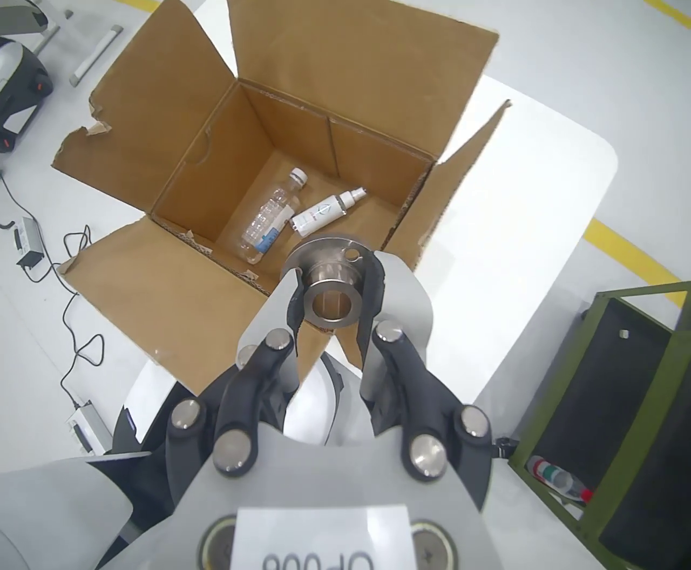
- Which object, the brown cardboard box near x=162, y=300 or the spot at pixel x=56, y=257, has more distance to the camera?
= spot at pixel x=56, y=257
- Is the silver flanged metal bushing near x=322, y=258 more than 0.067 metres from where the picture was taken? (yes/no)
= Yes.
